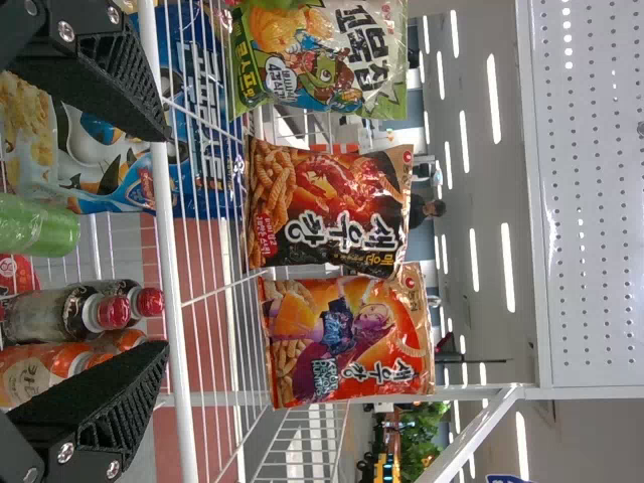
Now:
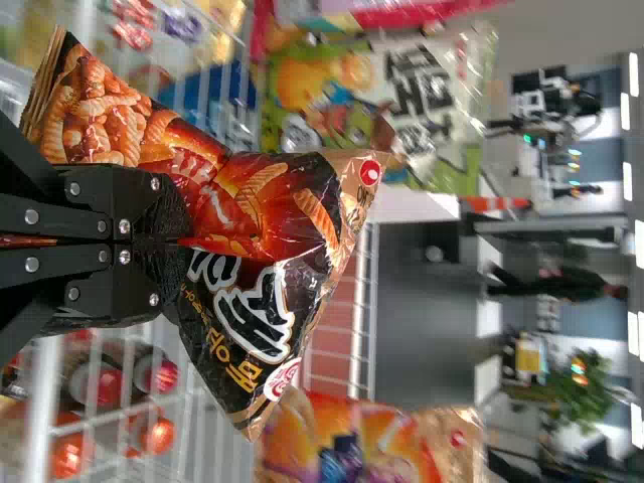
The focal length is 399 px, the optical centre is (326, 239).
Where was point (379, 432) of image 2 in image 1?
[361, 291]
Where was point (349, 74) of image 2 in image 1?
[313, 26]
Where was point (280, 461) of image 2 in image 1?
[289, 331]
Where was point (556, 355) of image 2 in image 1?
hidden
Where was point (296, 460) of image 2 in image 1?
[303, 326]
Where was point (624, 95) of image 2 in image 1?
[421, 51]
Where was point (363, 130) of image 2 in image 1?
[329, 71]
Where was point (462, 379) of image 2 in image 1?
hidden
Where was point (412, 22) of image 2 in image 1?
out of view
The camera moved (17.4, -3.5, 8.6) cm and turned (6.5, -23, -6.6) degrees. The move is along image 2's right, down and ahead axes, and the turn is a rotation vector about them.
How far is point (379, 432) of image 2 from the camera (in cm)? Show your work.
Same point in image 1: (361, 291)
Lens distortion: small
With the camera's turn undone = (361, 291) rotated by (-6.5, 23, 6.6) degrees = (531, 363)
Disparity in x = 531 - 379 = 152 px
Pixels from centre = 531 - 326 = 205 px
Depth = (focal length × move right - pixels from centre × move ahead) / disparity = (399 × 17.4 - 205 × 8.6) / 152 = (6942.6 - 1763) / 152 = 5179.6 / 152 = 34.1 cm
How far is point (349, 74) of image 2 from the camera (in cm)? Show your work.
Same point in image 1: (313, 26)
Lens distortion: small
With the camera's turn undone = (313, 26) rotated by (-6.5, 23, 6.6) degrees = (500, 76)
Disparity in x = 500 - 349 = 151 px
Pixels from centre = 500 - 326 = 174 px
Depth = (focal length × move right - pixels from centre × move ahead) / disparity = (399 × 17.4 - 174 × 8.6) / 151 = (6942.6 - 1496.4) / 151 = 5446.2 / 151 = 36.1 cm
